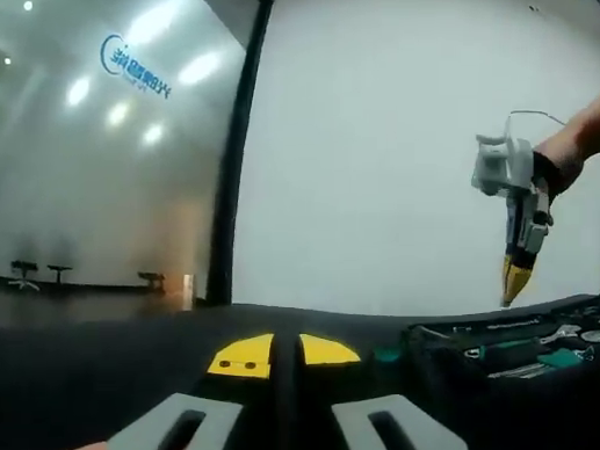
- The white wall @ 381,158: less than 100 cm from camera? True or false?
- true
- What is the depth value of the dark table @ 125,367? A rough figure will do.
- around 15 cm
- Work out whether the spot at pixel 295,200 or the spot at pixel 94,135 is the more distant one.
- the spot at pixel 295,200
- Between the spot at pixel 348,184 and the spot at pixel 440,270, what's closest to the camera?
- the spot at pixel 440,270
- distance camera the spot at pixel 246,85
A rough figure will do.
- around 85 cm
- The spot at pixel 252,190 vs the spot at pixel 308,305: is the first one nearer the camera? True or false?
- false
- how far apart the white wall @ 381,158 and the dark table @ 125,367
A rough figure will do.
- around 71 cm
- what is distance between the spot at pixel 440,270 and the spot at pixel 348,184
A rough figure will do.
- around 35 cm
